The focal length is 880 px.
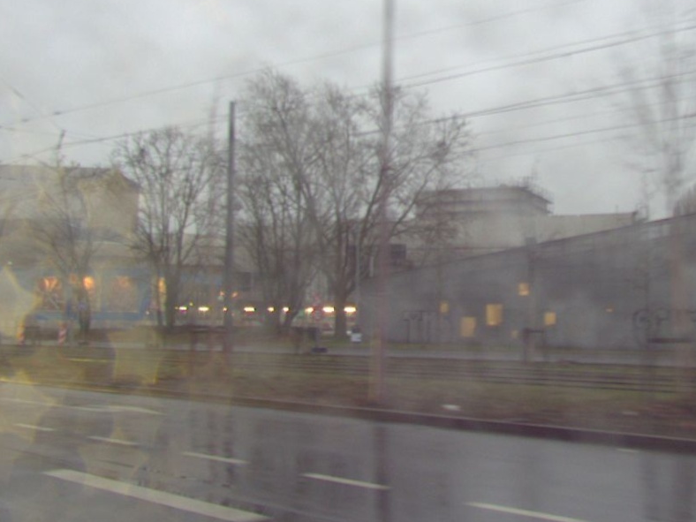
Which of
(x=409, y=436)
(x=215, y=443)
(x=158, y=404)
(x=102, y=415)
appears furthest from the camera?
(x=215, y=443)

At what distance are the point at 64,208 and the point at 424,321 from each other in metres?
31.5

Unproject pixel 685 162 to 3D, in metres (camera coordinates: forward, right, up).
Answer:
(11.02, 4.39, 1.24)

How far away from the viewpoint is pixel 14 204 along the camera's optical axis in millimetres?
25239

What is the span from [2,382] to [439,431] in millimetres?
12550

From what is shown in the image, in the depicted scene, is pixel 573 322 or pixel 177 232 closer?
pixel 573 322

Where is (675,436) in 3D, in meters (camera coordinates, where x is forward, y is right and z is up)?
(9.09, 3.52, -1.84)

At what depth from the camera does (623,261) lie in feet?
147

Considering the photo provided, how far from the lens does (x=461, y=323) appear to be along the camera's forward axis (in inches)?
2110

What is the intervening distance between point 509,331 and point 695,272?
1235 cm

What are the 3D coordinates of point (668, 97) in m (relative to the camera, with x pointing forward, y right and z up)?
(11.02, 4.13, 2.05)

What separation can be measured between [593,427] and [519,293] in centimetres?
4076

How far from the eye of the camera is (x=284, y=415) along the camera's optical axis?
1299 centimetres

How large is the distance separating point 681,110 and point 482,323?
41.7 m

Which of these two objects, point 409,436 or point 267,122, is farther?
point 267,122

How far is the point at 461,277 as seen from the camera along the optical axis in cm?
5373

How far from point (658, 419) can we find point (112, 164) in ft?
210

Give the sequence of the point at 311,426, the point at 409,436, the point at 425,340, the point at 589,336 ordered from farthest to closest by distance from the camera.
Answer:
the point at 425,340 → the point at 589,336 → the point at 311,426 → the point at 409,436

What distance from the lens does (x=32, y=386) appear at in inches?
762

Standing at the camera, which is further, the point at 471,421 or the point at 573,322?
the point at 573,322

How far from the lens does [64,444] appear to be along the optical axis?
132 ft

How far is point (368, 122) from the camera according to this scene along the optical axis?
236ft

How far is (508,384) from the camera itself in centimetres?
1754
